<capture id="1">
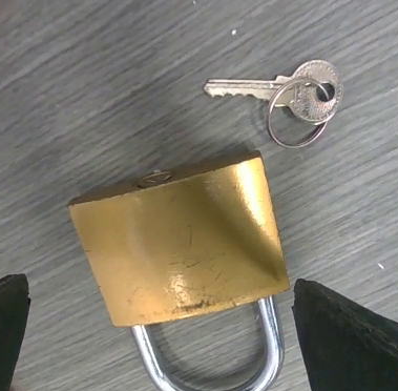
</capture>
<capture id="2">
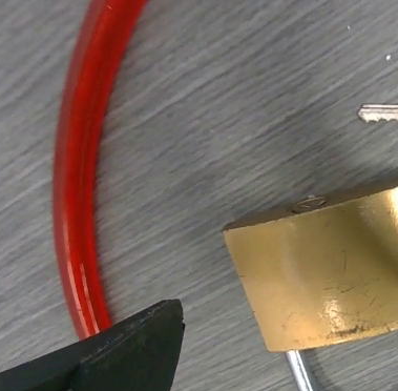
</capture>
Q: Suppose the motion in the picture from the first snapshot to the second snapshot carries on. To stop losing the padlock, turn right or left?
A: right
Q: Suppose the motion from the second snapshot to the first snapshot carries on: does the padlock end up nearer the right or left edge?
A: left
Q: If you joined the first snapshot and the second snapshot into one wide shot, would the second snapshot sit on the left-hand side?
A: yes
